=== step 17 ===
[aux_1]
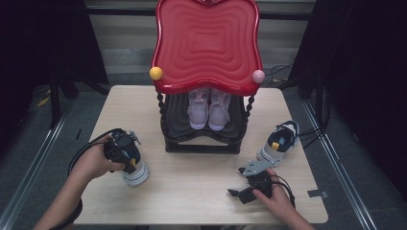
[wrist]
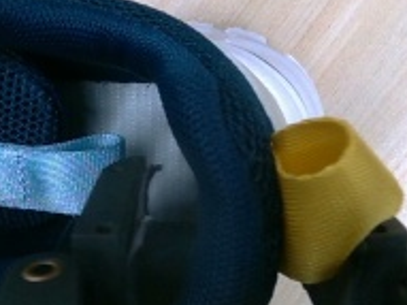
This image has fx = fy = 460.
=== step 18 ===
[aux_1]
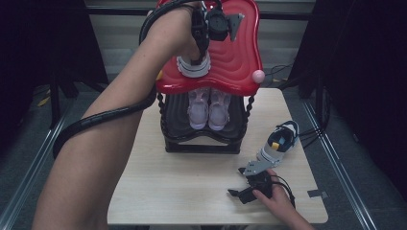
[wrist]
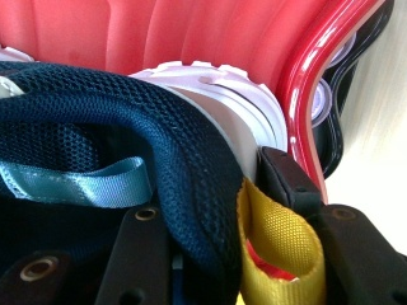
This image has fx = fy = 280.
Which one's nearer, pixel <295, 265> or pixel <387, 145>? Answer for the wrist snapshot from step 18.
That's pixel <295, 265>.
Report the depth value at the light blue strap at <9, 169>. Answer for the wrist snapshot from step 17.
It's about 11.1 centimetres away.
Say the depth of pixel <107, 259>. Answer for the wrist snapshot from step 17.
Somewhere near 7.1 centimetres.
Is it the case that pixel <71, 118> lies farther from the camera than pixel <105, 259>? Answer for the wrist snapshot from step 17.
Yes
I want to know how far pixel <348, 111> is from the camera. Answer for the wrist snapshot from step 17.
It's 17.4 centimetres away.
